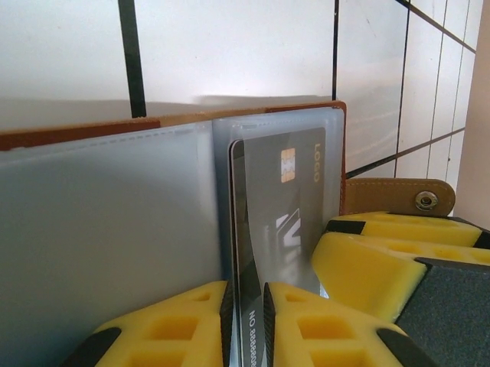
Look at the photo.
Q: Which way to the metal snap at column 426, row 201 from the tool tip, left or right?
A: Hmm, right.
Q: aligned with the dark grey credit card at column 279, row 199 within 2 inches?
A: Yes
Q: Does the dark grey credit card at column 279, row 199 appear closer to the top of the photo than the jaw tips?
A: Yes.
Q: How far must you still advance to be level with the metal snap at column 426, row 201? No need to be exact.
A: 6 centimetres more.
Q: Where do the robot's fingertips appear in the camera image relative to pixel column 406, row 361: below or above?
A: In the camera image, the robot's fingertips are above pixel column 406, row 361.
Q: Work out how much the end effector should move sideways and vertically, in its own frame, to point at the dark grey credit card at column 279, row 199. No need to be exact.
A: Move 1 centimetre right and 2 centimetres up.
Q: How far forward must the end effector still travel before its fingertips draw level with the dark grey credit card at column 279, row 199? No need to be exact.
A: Close to 2 centimetres.
